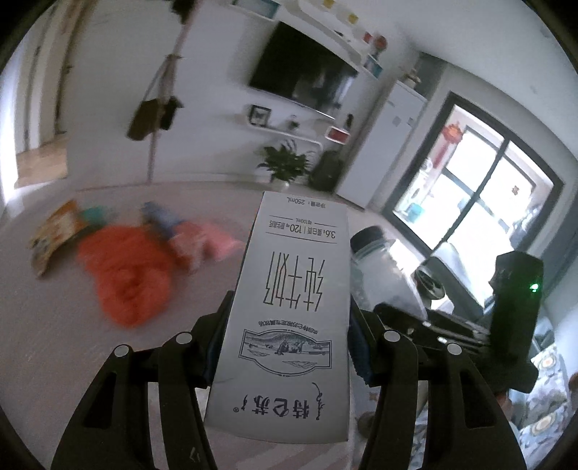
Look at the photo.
**Please tell me the depth of pixel column 271, row 122 as seen from the camera. Use meters. Digits only.**
1.79

**How much distance separates the camera from pixel column 343, row 152? Use meters. Digits only.**
2.56

**How far does pixel column 343, row 152 sit from pixel column 287, row 376? Use meters. Digits only.**
2.82

